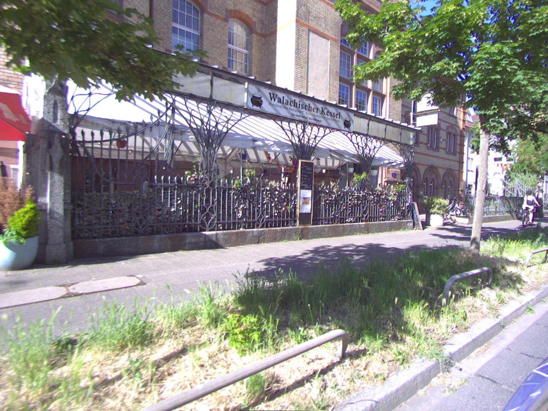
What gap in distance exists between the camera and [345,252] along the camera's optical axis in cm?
714

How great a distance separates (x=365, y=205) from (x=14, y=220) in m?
9.17

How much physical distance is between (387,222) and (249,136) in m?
6.18

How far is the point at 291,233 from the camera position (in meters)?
8.75

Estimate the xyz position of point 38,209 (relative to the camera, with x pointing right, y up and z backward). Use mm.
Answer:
(-3348, -47, -4807)

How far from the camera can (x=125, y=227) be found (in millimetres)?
6273

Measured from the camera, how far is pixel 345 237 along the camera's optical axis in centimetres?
935

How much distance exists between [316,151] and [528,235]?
628 cm

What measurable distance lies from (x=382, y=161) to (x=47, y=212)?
9747 mm

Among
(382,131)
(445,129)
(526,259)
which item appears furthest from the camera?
(445,129)

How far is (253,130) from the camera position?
865 cm

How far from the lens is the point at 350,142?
11.8 m

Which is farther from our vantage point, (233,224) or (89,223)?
(233,224)

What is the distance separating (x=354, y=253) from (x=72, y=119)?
568cm

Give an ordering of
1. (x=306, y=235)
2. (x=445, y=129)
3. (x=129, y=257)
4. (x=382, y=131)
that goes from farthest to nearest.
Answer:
1. (x=445, y=129)
2. (x=382, y=131)
3. (x=306, y=235)
4. (x=129, y=257)

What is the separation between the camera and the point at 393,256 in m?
6.84

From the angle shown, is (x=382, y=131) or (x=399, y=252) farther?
(x=382, y=131)

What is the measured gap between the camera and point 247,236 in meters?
7.79

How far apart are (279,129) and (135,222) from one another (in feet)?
16.3

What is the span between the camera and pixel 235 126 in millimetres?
8289

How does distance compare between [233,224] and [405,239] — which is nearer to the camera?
[233,224]

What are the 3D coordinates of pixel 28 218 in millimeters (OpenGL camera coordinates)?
(-3340, -163, -4598)

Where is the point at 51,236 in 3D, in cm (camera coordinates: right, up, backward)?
(-332, -45, -504)
